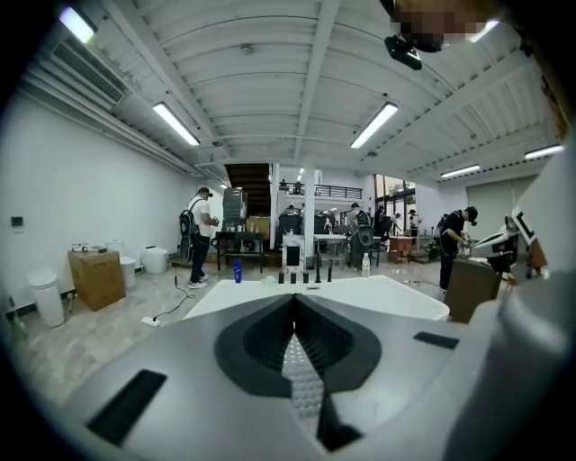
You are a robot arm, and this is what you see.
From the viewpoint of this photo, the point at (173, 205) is 2.89 m away.
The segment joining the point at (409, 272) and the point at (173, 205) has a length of 5.96 m.
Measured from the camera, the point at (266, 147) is 2.83 m away.
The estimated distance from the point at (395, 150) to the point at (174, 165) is 5.29 m.
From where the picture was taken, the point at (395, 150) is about 2.37 m away.
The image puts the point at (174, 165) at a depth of 2.60 m.
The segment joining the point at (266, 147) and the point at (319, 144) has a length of 1.18 m.
